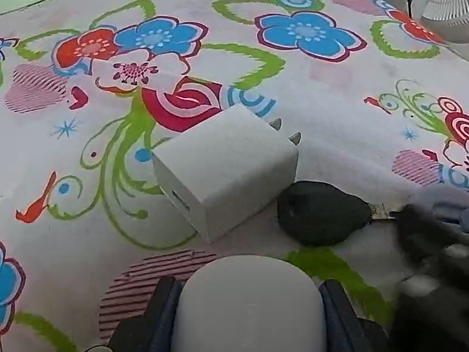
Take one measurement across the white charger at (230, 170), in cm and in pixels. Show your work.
Real span ≈ 4.2 cm
Opposite edges: (200, 123), (257, 211)
Span in the image = √((257 - 200)² + (211 - 123)²) = 105 px
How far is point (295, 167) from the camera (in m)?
0.147
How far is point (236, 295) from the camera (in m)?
0.103
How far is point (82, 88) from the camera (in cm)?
20.6
